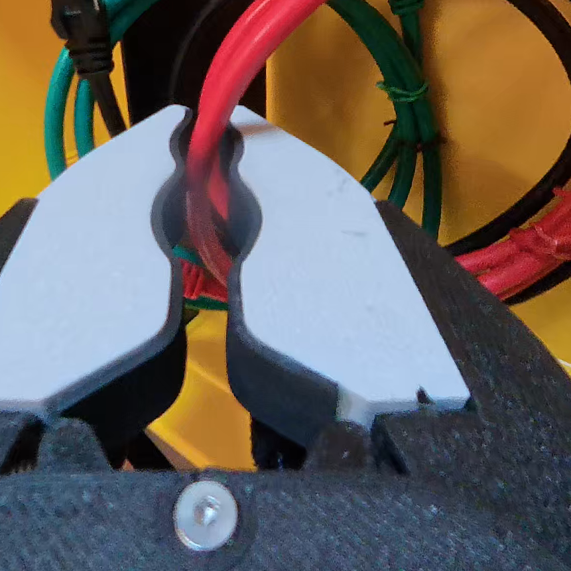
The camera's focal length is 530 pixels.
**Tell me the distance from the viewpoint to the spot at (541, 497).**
approx. 6.7 cm

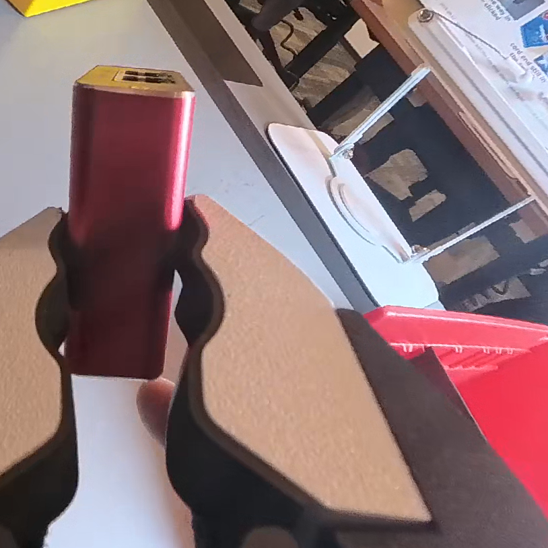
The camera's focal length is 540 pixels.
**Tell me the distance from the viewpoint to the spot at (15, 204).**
approx. 25.2 cm

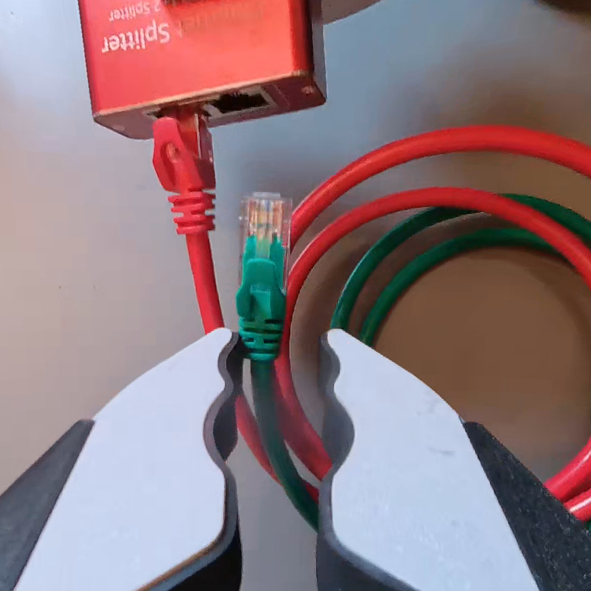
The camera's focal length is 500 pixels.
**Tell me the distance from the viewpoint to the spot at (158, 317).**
approx. 18.3 cm

